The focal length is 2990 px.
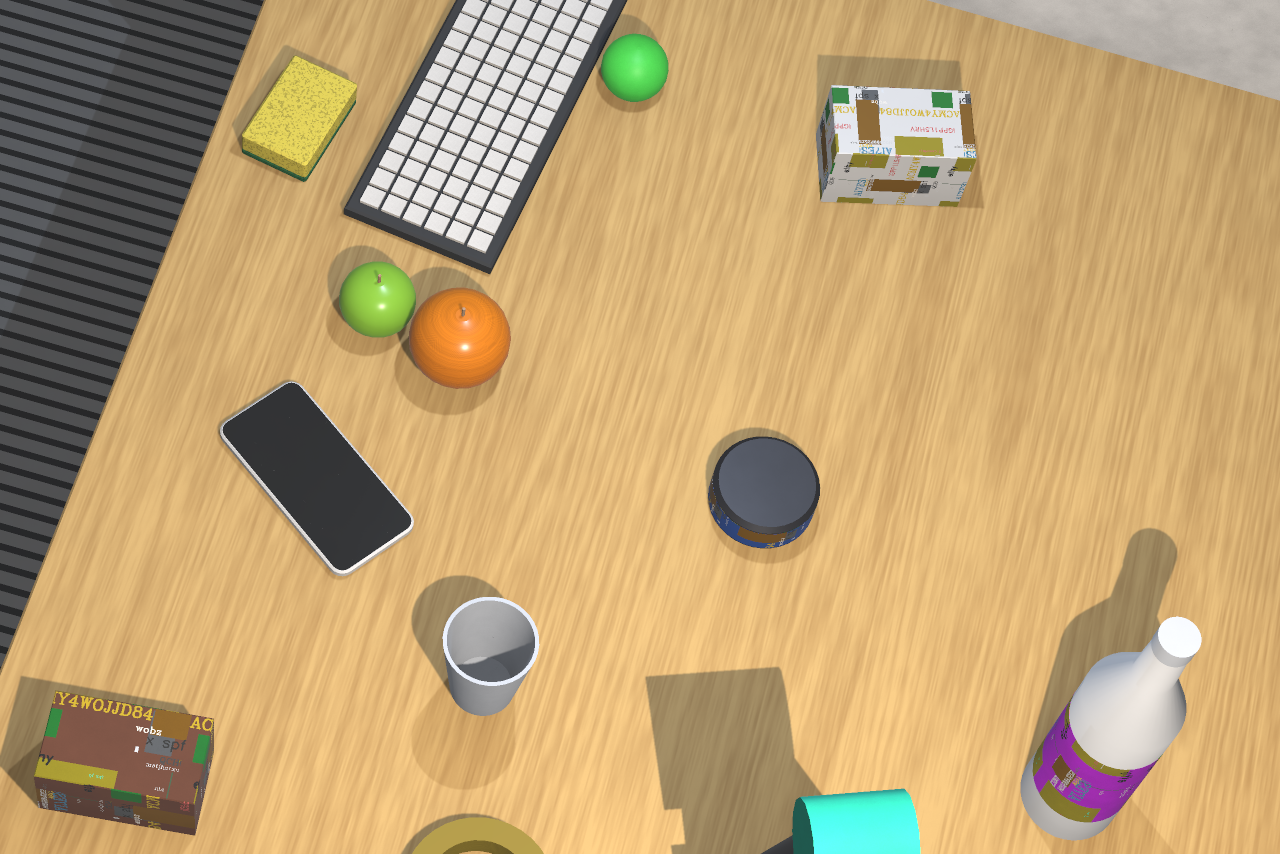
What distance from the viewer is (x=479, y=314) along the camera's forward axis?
232.8 centimetres

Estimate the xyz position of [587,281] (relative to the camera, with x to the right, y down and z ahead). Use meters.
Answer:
(-0.043, -0.119, 2.438)

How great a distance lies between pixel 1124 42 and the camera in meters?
2.592

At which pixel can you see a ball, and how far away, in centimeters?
(634, 67), 247.8 centimeters

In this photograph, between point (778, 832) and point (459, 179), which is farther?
point (459, 179)

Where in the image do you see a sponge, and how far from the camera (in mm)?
[299,118], 2443 mm

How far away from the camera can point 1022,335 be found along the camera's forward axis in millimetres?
2465

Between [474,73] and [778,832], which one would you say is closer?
[778,832]

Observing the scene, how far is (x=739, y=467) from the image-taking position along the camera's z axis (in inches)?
92.00

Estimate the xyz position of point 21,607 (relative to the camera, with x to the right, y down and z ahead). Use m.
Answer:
(-0.617, 0.180, 2.981)

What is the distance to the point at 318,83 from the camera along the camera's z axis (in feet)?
8.073

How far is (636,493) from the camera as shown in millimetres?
2355

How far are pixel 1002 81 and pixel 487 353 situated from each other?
0.555 meters

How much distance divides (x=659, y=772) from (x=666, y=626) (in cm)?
12.0

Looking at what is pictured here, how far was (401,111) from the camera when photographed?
8.119ft

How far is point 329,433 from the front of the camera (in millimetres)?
2337

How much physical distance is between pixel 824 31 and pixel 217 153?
0.535 meters

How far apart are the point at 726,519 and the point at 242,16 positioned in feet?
4.099
